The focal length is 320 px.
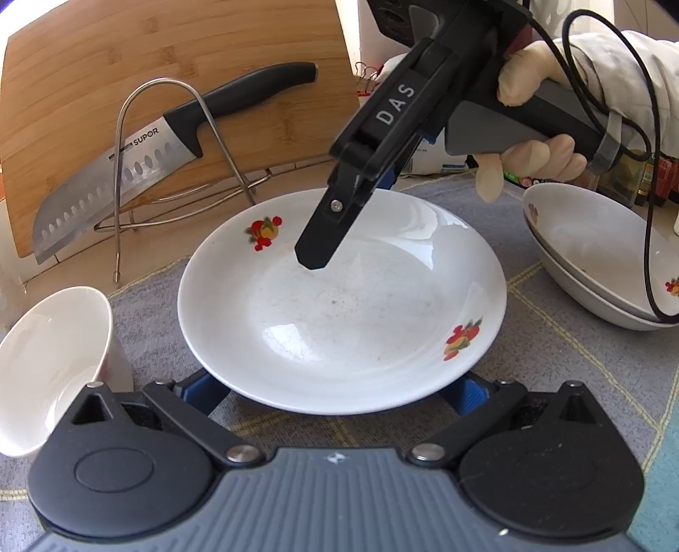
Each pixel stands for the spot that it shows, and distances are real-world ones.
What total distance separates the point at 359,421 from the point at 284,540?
106 millimetres

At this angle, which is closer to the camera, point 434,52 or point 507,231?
point 434,52

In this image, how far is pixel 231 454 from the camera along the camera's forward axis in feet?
0.20

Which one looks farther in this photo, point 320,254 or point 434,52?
point 320,254

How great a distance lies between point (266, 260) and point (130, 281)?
130 millimetres

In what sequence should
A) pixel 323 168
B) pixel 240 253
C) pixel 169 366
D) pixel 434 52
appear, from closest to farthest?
pixel 434 52, pixel 169 366, pixel 240 253, pixel 323 168

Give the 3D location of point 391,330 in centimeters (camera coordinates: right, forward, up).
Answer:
(2.8, 16.7, -2.4)

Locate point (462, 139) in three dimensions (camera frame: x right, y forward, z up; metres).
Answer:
(0.068, 0.155, 0.080)

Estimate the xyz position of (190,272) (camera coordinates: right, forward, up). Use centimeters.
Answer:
(-7.9, 15.9, 0.7)

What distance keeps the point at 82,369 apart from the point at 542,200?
0.39m

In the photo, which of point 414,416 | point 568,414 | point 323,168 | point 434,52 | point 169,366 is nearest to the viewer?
point 568,414

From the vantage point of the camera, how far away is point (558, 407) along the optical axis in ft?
0.23

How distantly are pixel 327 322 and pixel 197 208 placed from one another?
220mm

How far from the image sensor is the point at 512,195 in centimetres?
31.0

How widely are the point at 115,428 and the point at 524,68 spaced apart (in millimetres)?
215

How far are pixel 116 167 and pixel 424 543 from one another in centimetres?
28.3

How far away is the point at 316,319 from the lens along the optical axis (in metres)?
0.17

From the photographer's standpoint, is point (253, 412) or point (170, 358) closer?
point (253, 412)

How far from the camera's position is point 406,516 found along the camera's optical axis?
1.72 inches

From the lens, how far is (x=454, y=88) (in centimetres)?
11.8

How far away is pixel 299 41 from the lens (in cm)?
23.0

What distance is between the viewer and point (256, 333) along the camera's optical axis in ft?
0.53

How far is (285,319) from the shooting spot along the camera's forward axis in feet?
0.57
